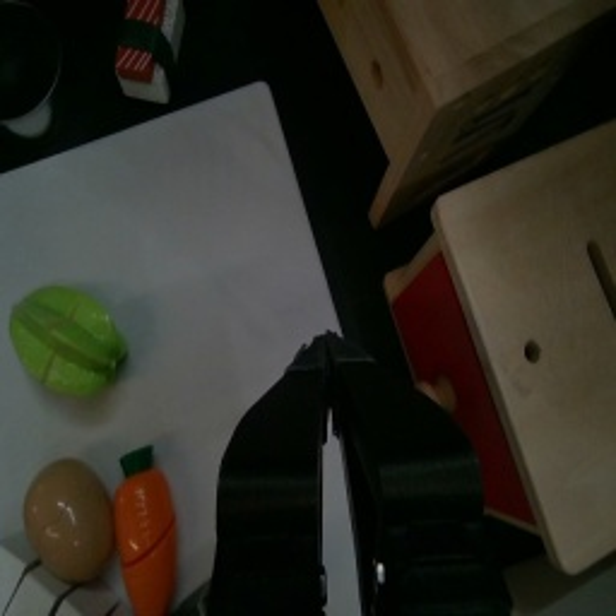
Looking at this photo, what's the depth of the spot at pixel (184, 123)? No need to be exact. I'd say 31 cm.
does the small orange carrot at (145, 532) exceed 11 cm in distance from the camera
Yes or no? yes
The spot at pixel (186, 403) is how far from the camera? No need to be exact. Close to 27 cm.
